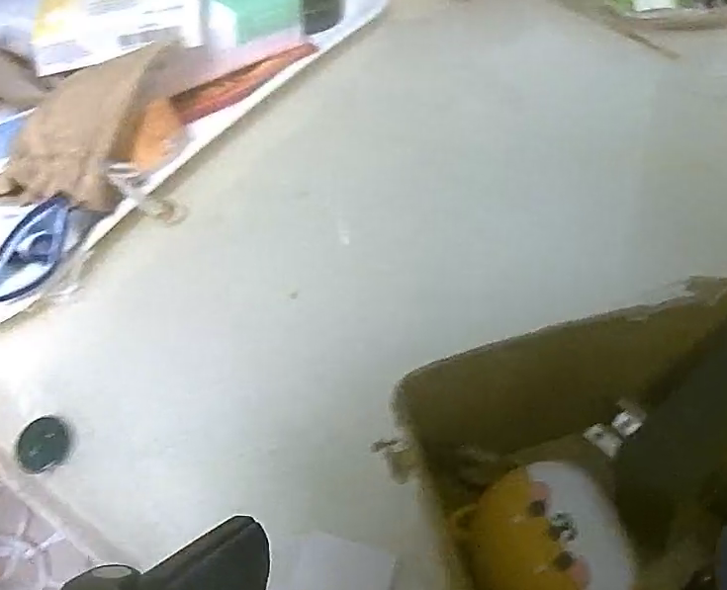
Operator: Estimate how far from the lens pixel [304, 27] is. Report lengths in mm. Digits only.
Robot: 548
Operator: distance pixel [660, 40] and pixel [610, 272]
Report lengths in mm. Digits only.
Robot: 268
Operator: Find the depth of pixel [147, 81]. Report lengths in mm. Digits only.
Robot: 410
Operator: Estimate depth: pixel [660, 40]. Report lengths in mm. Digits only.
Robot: 519
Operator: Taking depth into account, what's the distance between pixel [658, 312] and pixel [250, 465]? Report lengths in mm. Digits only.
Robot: 179
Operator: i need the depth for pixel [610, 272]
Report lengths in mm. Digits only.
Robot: 360
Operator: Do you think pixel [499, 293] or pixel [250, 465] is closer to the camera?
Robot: pixel [250, 465]
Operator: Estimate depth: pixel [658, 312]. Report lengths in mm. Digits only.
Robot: 249
